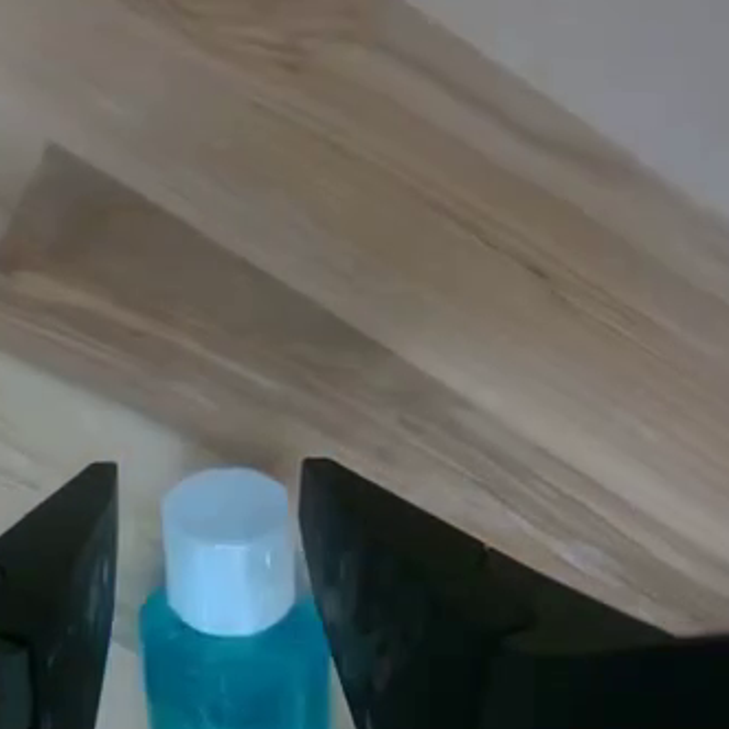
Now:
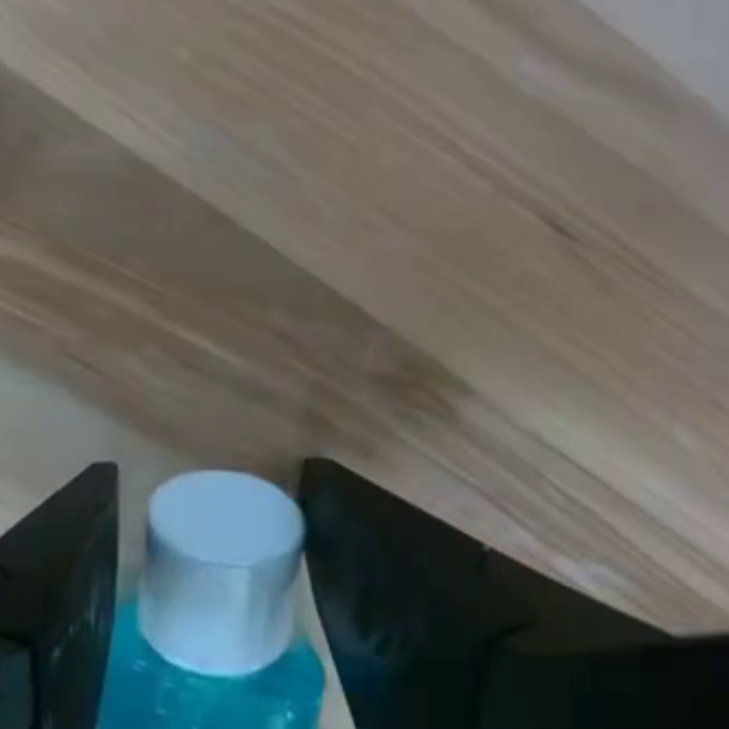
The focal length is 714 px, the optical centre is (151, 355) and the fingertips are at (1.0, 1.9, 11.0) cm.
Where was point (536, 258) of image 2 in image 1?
[521, 296]
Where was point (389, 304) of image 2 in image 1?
[396, 334]
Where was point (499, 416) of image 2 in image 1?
[494, 424]
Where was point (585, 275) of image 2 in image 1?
[562, 309]
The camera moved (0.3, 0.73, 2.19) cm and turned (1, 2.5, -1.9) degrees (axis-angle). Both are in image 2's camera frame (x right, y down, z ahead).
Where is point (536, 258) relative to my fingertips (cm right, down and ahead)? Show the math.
Match in image 1: (521, 296)
Lens distortion: small
With the camera's turn undone = (521, 296) rotated by (-1, -2.5, 1.9) degrees = (483, 321)
Disparity in y = 321 - 258 = 63 px
Pixels from centre = 321 - 355 = -34 px
Depth = (focal length · move down - pixels from centre · move ahead) / disparity = (714 · 0.73 - (-34) · 2.19) / 63 = (521.22 - (-74.46)) / 63 = 595.68 / 63 = 9.5 cm
Right of the camera = (x - centre x) · depth / focal length = (536 - 151) · 9.5 / 714 = 5.1 cm
Down from the camera = (y - centre y) · depth / focal length = (258 - 355) · 9.5 / 714 = -1.3 cm
From the fingertips = (right, down, depth) - fingertips = (5.1, -1.3, 9.5) - (1.0, 1.9, 11.0) = (4.1, -3.2, -1.5) cm
Between the fingers? no
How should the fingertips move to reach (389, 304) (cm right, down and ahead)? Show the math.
Match in image 1: (396, 334)
Lens distortion: small
With the camera's turn undone = (396, 334) rotated by (-1, -2.5, 1.9) degrees = (362, 354)
Disparity in y = 354 - 304 = 50 px
Pixels from centre = 354 - 355 = -1 px
Depth = (focal length · move down - pixels from centre · move ahead) / disparity = (714 · 0.73 - (-1) · 2.19) / 50 = (521.22 - (-2.19)) / 50 = 523.41 / 50 = 10.5 cm
Right of the camera = (x - centre x) · depth / focal length = (389 - 151) · 10.5 / 714 = 3.5 cm
Down from the camera = (y - centre y) · depth / focal length = (304 - 355) · 10.5 / 714 = -0.8 cm
From the fingertips = (right, down, depth) - fingertips = (3.5, -0.8, 10.5) - (1.0, 1.9, 11.0) = (2.5, -2.7, -0.5) cm
Between the fingers? no
